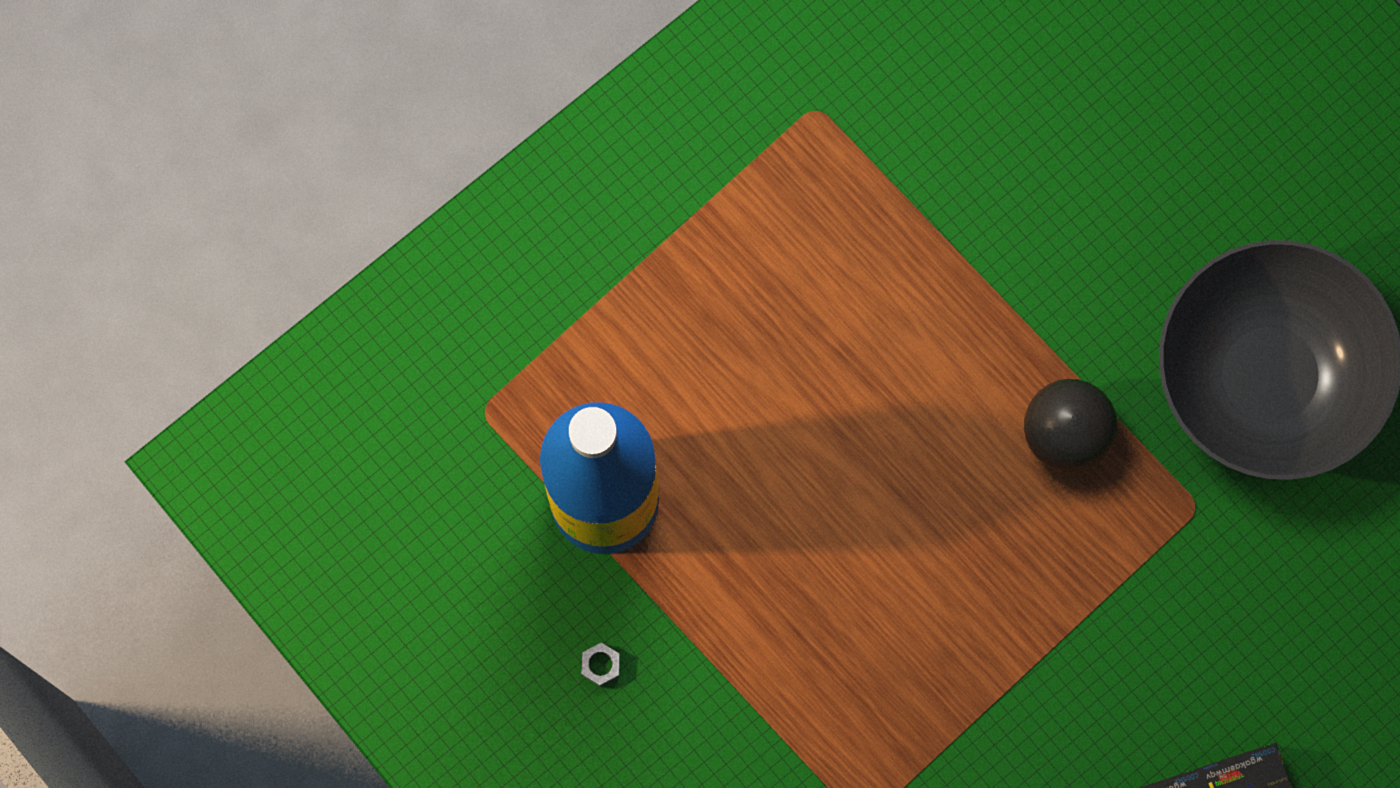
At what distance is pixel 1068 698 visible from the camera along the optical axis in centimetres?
312.1

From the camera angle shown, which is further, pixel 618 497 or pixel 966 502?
pixel 966 502

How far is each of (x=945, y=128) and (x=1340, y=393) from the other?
33.6 centimetres

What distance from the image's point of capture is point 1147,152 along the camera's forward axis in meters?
3.188

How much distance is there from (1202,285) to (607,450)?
1.651ft

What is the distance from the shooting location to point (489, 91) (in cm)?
391.1

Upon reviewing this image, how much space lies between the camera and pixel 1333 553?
313.8 cm

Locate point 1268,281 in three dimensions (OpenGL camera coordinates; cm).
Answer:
(39.9, 7.9, -314.7)

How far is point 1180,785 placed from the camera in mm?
3084

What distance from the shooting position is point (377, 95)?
12.833 feet

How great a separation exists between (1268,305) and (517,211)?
534 mm

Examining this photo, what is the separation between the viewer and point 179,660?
150.69 inches

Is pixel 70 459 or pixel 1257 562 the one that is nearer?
pixel 1257 562

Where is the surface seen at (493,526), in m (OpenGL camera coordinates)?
(-0.145, -0.093, -3.144)

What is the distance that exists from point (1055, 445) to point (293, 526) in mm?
536

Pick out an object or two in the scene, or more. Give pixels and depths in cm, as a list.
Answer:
- bottle (600, 477): 291.6 cm
- nut (590, 655): 311.5 cm

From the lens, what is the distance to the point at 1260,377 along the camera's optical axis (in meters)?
3.155
